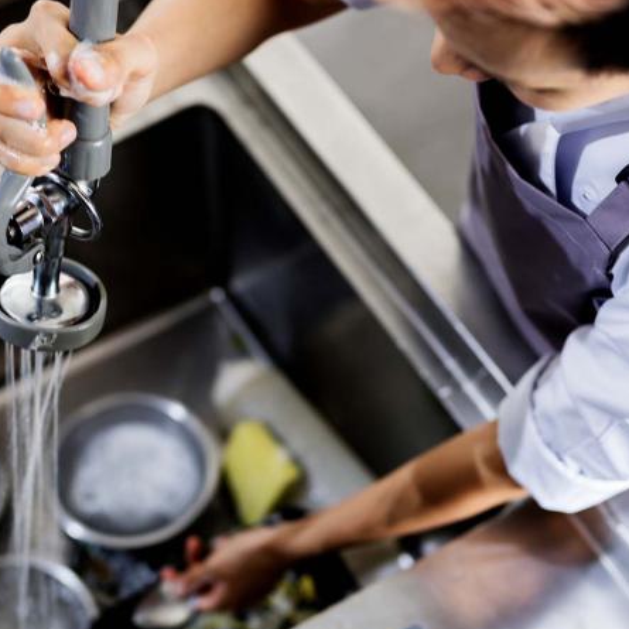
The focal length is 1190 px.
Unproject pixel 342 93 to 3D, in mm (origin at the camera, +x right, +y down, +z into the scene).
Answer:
(31, -239, 1300)

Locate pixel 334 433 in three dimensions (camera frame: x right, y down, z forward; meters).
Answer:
(0.02, 0.14, 1.44)

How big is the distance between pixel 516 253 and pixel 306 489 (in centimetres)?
47

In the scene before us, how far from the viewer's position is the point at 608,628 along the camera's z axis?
1009 mm

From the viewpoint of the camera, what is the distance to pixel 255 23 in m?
1.06

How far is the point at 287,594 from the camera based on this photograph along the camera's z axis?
1.24m

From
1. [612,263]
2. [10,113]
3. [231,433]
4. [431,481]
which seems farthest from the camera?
[231,433]

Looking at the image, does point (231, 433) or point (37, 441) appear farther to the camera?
point (231, 433)

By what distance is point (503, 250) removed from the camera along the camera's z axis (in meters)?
1.07

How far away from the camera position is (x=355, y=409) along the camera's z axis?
1.36 metres

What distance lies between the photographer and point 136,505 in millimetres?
1353

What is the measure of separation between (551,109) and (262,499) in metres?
0.74

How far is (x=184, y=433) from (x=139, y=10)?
18.8 inches

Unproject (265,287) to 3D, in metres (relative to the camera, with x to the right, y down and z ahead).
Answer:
(-0.06, -0.03, 1.42)

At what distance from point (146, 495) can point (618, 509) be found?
0.56 m

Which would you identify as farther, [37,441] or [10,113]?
[37,441]

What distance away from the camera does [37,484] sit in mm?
1304

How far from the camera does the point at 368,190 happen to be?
121 centimetres

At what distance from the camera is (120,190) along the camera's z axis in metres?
1.34

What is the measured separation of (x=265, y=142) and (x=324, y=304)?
187mm

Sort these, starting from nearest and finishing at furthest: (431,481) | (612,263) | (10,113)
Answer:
(10,113) < (612,263) < (431,481)

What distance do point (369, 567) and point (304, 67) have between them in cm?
55

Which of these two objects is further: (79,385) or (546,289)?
(79,385)
